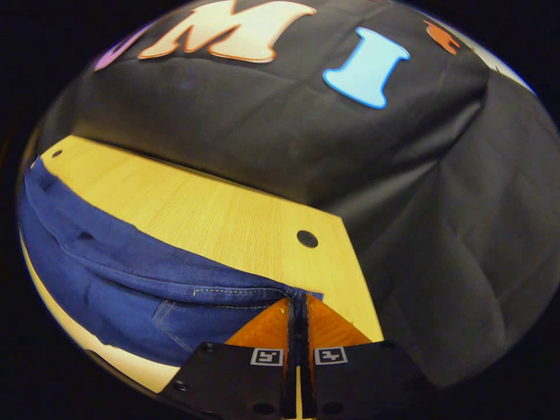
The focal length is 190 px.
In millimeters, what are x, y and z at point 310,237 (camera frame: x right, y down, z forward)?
(76, 80, 463)

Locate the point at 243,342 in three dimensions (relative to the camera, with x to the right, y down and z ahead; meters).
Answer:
(-0.021, 0.077, 0.072)

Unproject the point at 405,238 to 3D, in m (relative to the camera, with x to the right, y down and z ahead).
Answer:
(0.489, 0.125, 0.605)

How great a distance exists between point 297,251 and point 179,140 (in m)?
0.433

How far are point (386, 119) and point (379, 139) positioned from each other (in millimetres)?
72

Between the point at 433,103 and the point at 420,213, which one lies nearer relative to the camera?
the point at 433,103

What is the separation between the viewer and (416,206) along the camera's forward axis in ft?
1.920

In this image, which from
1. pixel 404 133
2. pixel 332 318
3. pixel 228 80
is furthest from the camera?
pixel 404 133

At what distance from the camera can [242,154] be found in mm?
452

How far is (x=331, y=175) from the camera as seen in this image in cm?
52.3

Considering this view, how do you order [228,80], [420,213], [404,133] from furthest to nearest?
[420,213] > [404,133] > [228,80]

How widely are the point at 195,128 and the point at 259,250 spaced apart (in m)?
0.360

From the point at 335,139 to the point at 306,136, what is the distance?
7.7 cm

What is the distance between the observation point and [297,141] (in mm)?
430

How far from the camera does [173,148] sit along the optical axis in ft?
1.375

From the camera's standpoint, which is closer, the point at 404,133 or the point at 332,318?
the point at 332,318

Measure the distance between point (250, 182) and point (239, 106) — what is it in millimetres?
244

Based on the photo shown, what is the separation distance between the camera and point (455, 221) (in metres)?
0.414

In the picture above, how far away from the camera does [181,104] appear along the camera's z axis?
0.325m

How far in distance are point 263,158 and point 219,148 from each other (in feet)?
0.399

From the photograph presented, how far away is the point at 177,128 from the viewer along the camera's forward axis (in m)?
0.374

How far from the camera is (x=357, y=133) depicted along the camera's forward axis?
1.371 feet

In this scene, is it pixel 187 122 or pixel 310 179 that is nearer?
pixel 187 122
